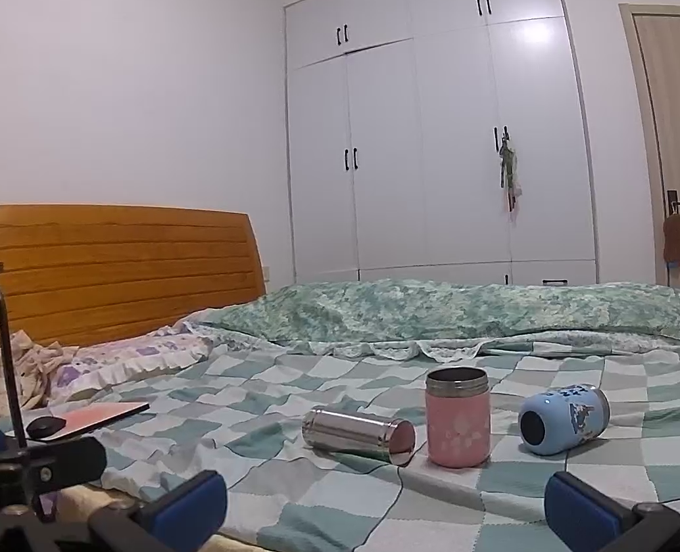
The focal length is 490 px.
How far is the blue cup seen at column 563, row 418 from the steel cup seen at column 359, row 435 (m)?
0.26
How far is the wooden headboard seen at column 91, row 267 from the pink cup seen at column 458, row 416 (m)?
1.52
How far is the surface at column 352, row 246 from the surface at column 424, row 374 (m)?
1.73
